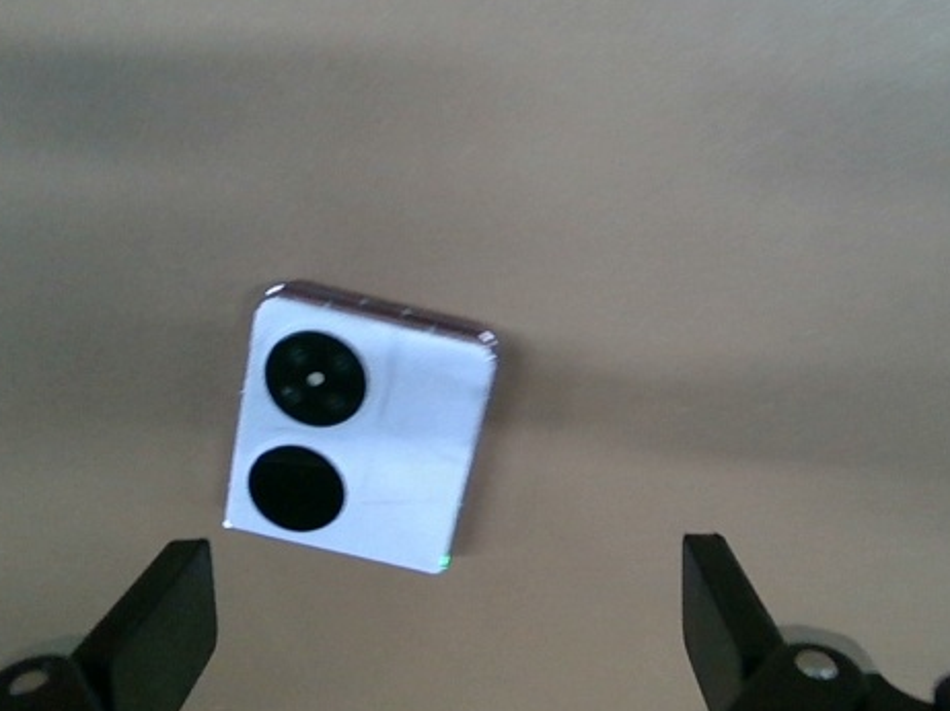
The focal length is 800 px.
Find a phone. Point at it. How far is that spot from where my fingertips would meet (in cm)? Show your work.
Where the fingertips would meet: pixel (448, 549), depth: about 16.4 cm
Phone: pixel (364, 455), depth: about 24.5 cm
Forward = object depth - fingertip depth = 24.5 - 16.4 = 8.1 cm
Right of the fingertips: about -3.1 cm
Down from the fingertips: about 0.0 cm
Total distance = sqrt(forward^2 + right^2 + down^2) = sqrt(8.1^2 + (-3.1)^2 + 0.0^2) = 8.7 cm
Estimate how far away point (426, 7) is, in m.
0.223
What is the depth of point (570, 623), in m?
0.280
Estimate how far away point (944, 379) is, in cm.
24.6
